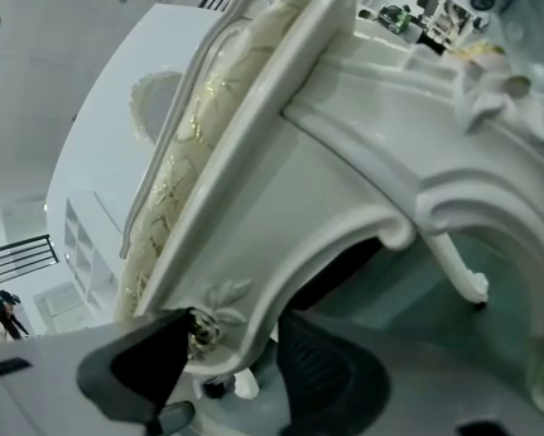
[INFO] range delta the point at (104, 284) minus the point at (116, 125): 0.335 metres
[INFO] direct distance the point at (116, 125)–the point at (91, 118): 0.532 metres
[INFO] foreground pick, the point at (86, 253) vs the point at (121, 99): the point at (121, 99)
[INFO] the point at (114, 268) z-depth: 1.019 metres
[INFO] camera depth of the point at (91, 118): 1.112 metres
[INFO] sensor-to-point at (87, 292) distance: 1.276 metres
[INFO] 3D distance between the point at (121, 99) and the point at (104, 284): 1.701 metres
